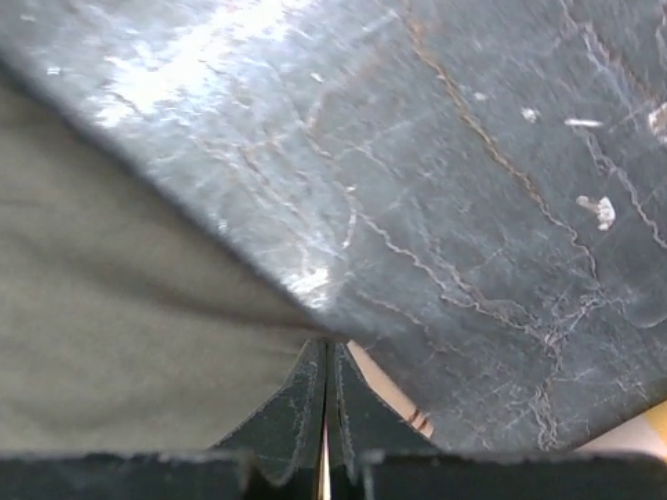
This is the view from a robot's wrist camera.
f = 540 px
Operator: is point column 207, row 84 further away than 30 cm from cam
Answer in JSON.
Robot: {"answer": false}
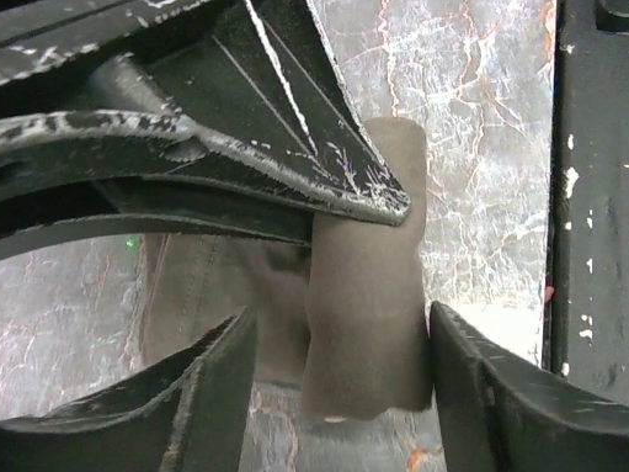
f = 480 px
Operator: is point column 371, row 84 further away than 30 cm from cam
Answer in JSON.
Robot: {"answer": false}
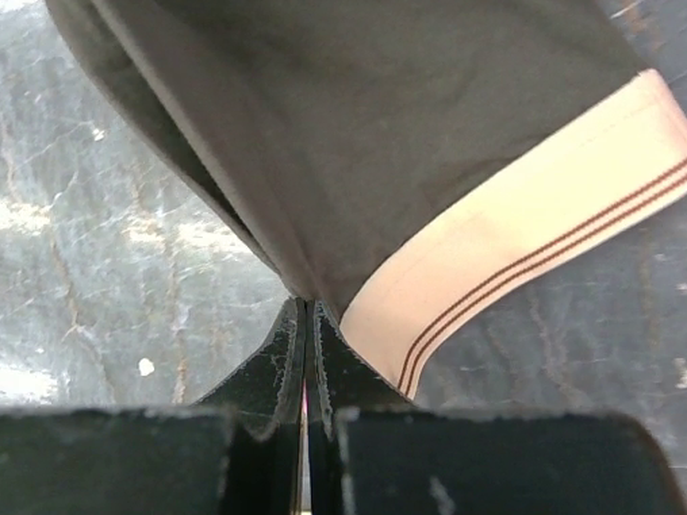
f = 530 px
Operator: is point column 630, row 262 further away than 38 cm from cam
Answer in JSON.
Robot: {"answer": false}
